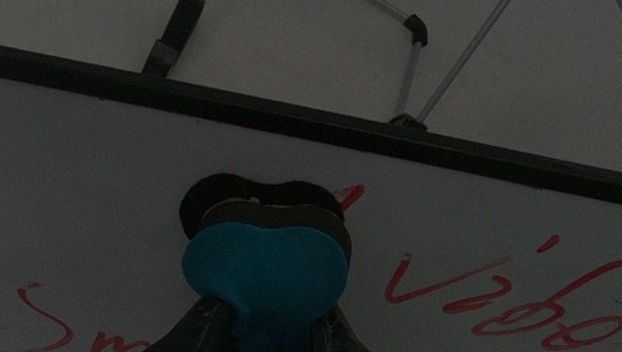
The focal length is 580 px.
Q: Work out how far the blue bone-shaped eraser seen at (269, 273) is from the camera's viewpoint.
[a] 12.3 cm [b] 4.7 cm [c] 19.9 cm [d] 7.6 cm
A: [a] 12.3 cm
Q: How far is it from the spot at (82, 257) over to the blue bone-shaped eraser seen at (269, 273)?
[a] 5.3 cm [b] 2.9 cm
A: [a] 5.3 cm
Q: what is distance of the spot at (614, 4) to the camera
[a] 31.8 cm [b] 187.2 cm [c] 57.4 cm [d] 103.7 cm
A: [c] 57.4 cm
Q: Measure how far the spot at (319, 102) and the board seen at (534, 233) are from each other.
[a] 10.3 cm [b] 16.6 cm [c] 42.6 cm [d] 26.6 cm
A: [d] 26.6 cm
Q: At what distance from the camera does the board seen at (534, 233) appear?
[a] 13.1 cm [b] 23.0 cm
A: [a] 13.1 cm
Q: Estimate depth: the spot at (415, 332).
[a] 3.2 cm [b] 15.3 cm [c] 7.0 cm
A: [b] 15.3 cm
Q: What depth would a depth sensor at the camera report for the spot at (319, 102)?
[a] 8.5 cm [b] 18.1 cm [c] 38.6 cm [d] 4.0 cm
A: [c] 38.6 cm
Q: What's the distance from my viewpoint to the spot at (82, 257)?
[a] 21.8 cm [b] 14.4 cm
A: [b] 14.4 cm
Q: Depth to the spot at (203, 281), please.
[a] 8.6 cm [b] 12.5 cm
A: [b] 12.5 cm
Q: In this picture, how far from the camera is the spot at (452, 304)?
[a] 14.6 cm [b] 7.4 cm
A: [a] 14.6 cm
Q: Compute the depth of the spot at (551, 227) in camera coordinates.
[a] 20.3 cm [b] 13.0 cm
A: [b] 13.0 cm
